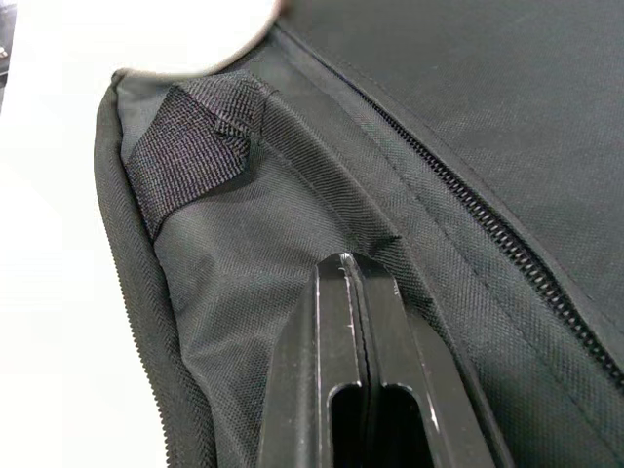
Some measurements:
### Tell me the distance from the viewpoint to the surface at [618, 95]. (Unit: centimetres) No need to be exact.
11 centimetres.

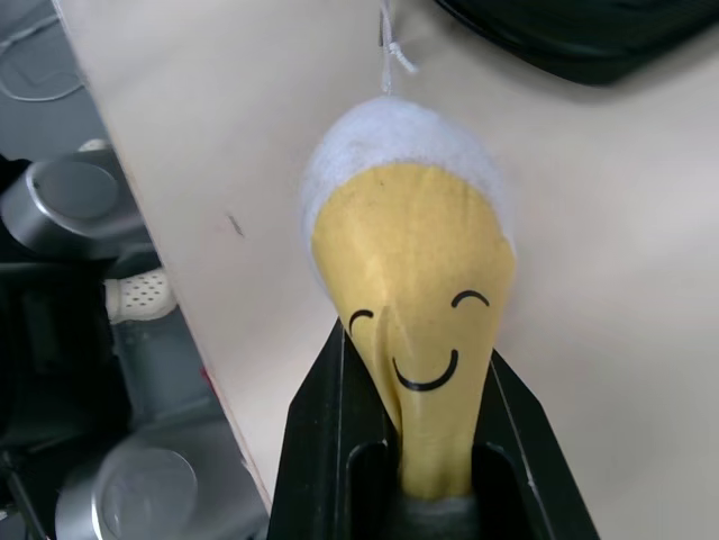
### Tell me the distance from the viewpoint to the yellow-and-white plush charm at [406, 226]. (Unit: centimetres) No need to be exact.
7 centimetres.

